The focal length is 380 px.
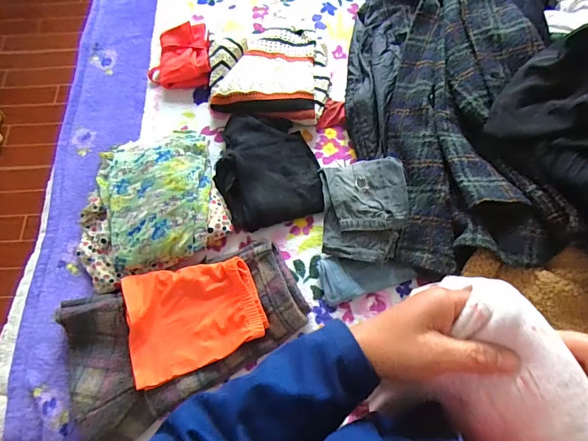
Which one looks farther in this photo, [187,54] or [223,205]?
[187,54]

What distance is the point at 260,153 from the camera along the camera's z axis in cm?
71.6

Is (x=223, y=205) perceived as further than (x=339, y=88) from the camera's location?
No

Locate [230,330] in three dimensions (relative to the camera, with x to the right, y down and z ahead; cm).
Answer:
(-10.4, 17.9, 62.4)

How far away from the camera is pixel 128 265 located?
2.099 feet

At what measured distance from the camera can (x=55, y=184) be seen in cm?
75.6

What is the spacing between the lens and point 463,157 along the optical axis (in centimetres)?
64.2

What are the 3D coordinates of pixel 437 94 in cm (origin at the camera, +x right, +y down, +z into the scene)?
(26.3, -23.2, 70.3)

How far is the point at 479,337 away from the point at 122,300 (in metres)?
0.551

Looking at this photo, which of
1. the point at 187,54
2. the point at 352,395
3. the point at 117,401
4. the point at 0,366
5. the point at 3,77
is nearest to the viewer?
the point at 352,395

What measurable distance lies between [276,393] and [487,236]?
0.456 metres

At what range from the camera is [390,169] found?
65.3 cm

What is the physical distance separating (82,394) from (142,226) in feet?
0.893

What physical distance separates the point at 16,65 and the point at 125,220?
4.635 ft

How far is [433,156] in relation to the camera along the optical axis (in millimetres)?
670

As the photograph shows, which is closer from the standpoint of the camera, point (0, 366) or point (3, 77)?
point (0, 366)

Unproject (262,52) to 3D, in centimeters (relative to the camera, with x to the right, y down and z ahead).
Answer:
(-6.9, -36.4, 82.9)

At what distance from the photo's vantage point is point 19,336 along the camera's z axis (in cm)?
64.9

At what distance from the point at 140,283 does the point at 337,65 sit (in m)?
0.630

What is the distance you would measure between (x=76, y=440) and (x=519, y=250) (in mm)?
771

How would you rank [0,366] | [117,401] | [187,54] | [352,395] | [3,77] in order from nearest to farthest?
[352,395] < [117,401] < [0,366] < [187,54] < [3,77]

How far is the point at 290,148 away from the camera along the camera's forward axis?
0.750 metres

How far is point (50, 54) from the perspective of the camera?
5.745ft
